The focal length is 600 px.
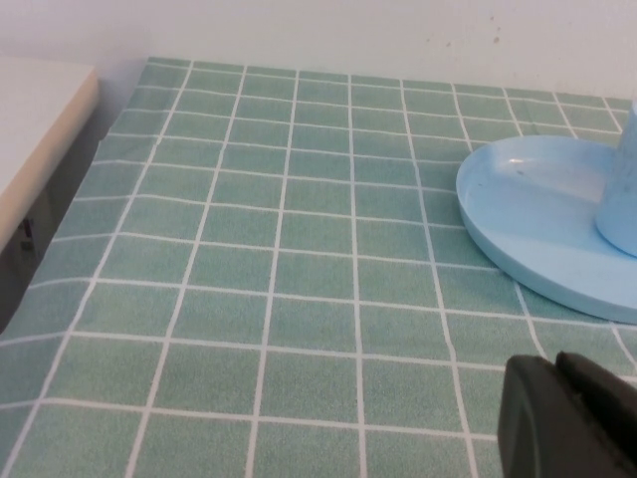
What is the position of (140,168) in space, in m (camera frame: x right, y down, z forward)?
(-0.128, -0.054, 0.432)

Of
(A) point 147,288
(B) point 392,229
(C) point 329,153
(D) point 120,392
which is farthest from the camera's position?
(C) point 329,153

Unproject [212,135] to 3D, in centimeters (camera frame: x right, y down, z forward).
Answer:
(-8.6, -8.6, 48.0)

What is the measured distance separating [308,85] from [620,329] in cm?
35.0

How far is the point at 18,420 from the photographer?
0.870 feet

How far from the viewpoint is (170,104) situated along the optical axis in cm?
51.4

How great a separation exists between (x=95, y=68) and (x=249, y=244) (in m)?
0.30

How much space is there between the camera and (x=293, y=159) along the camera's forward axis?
464 mm

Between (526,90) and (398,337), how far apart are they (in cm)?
38.2

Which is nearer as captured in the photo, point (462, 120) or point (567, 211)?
point (567, 211)

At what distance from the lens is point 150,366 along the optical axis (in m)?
0.29

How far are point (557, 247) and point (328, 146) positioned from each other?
7.46 inches

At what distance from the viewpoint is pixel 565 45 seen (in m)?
0.58

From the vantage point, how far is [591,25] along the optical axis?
57.3 centimetres

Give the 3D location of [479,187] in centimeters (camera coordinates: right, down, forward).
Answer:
(11.6, -4.2, 44.4)

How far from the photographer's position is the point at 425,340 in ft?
1.07

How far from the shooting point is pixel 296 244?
0.38 meters

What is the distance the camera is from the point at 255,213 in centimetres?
40.3

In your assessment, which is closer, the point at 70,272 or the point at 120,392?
the point at 120,392

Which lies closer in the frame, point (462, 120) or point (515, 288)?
point (515, 288)

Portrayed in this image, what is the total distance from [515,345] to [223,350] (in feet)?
0.51

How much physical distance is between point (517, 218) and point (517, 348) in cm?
12.3

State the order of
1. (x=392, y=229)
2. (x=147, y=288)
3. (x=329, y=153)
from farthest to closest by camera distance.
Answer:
(x=329, y=153) → (x=392, y=229) → (x=147, y=288)
